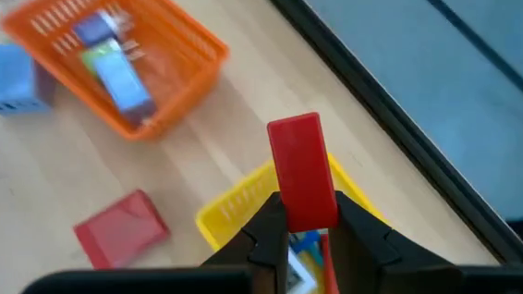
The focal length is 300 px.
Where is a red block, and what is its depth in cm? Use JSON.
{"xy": [120, 231], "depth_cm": 23.4}
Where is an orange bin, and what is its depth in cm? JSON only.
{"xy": [182, 53], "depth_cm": 30.9}
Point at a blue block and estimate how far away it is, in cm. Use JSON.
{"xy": [21, 83], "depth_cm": 25.7}
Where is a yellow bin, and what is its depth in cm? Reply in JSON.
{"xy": [221, 220], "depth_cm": 24.5}
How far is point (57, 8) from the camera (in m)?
0.264
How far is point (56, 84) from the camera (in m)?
0.289
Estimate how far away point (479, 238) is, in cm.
29.3
